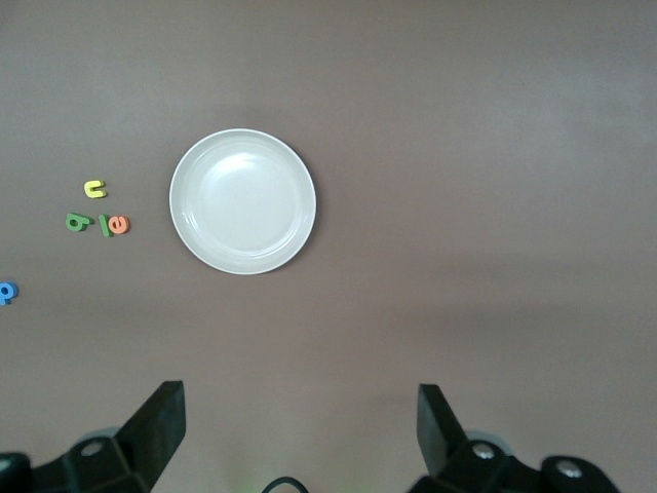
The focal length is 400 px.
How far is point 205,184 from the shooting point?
55.5cm

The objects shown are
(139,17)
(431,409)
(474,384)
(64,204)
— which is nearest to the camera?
(431,409)

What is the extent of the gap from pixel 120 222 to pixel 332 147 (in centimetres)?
32.0

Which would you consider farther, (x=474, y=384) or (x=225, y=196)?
(x=474, y=384)

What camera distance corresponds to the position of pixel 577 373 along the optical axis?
2.008 feet

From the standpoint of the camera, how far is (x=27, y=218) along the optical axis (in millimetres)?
568

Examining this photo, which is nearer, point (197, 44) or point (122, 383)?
point (197, 44)

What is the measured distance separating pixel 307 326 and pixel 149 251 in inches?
10.13

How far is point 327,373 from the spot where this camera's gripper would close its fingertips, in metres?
0.470

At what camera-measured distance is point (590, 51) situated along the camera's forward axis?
526 mm

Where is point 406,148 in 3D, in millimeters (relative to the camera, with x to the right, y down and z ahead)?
(104, -138, 550)

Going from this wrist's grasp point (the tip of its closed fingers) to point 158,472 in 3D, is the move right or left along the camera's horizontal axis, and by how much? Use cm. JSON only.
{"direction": "left", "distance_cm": 4.4}

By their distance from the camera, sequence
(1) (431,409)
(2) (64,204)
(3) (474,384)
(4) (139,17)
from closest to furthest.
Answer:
(1) (431,409), (4) (139,17), (2) (64,204), (3) (474,384)

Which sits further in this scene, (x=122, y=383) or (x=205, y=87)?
(x=122, y=383)

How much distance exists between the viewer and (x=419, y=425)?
0.143 meters

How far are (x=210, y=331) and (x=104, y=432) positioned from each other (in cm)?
25.6

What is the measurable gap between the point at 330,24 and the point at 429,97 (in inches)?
6.42

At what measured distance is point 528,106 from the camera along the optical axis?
1.770 feet

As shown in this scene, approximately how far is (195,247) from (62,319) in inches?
9.77

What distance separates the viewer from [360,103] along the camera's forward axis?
539 mm

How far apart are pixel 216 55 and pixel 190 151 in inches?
5.20

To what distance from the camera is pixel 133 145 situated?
0.549m

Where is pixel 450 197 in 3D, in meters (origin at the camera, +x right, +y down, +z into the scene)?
(0.169, -0.071, 0.563)

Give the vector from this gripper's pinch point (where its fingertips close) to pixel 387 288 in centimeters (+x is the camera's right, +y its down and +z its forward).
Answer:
(9.4, -0.1, 42.4)

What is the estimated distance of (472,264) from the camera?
581mm

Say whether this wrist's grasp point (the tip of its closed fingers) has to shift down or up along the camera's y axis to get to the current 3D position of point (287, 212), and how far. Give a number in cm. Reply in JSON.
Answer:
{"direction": "up", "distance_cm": 11.1}

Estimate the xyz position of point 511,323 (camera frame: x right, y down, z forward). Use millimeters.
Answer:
(273, 113, 598)
